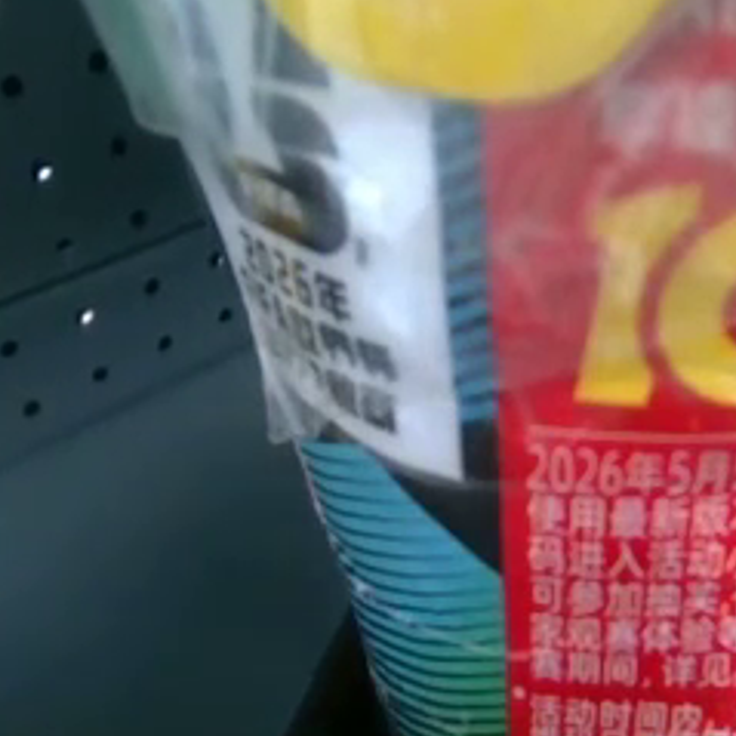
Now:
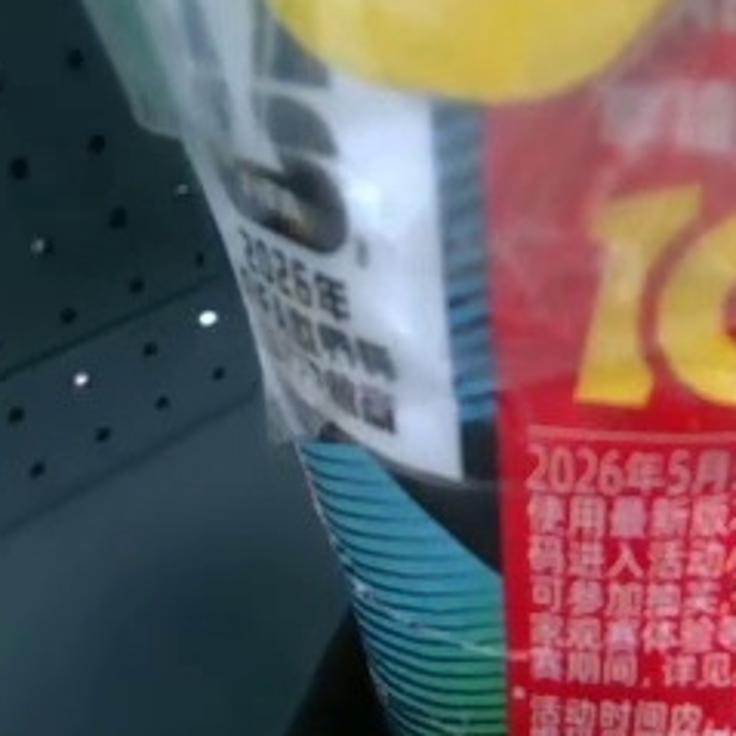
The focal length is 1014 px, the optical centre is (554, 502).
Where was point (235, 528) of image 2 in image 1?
[232, 474]
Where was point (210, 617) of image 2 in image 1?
[202, 563]
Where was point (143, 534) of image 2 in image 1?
[138, 477]
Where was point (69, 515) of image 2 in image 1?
[63, 455]
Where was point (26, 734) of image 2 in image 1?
[6, 674]
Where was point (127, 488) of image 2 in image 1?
[125, 430]
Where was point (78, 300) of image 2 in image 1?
[75, 230]
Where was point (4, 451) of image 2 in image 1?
out of view
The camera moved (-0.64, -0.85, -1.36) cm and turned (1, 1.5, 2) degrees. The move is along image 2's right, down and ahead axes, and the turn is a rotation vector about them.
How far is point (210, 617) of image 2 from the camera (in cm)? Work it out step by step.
In image 1: (202, 563)
Lens distortion: small
With the camera's turn undone = (202, 563) rotated by (-1, -1.5, -2) degrees = (174, 594)
Parallax in x = 174 - 210 = -36 px
Pixels from centre = 174 - 554 = -380 px
Depth = (focal length × move right - pixels from centre × move ahead) / parallax = (1014 × (-0.64) - (-380) × (-1.36)) / (-36) = (-648.96 - 516.8) / (-36) = -1165.76 / (-36) = 32.4 cm
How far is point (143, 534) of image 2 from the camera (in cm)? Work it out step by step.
In image 1: (138, 477)
Lens distortion: small
With the camera's turn undone = (138, 477) rotated by (-1, -1.5, -2) degrees = (106, 510)
Parallax in x = 106 - 143 = -37 px
Pixels from centre = 106 - 554 = -448 px
Depth = (focal length × move right - pixels from centre × move ahead) / parallax = (1014 × (-0.64) - (-448) × (-1.36)) / (-37) = (-648.96 - 609.28) / (-37) = -1258.24 / (-37) = 34.0 cm
